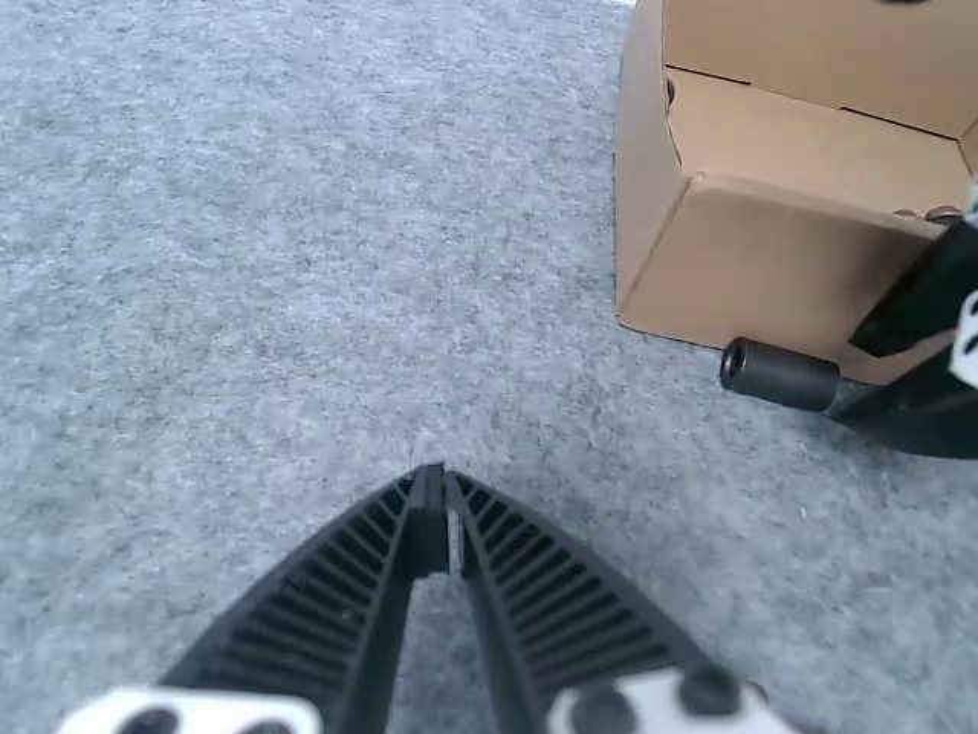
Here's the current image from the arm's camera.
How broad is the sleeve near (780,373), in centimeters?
1.7 cm
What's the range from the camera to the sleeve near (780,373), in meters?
0.228 m
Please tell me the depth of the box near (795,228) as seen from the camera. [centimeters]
20.1 cm
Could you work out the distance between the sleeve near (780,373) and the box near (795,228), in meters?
0.050 m
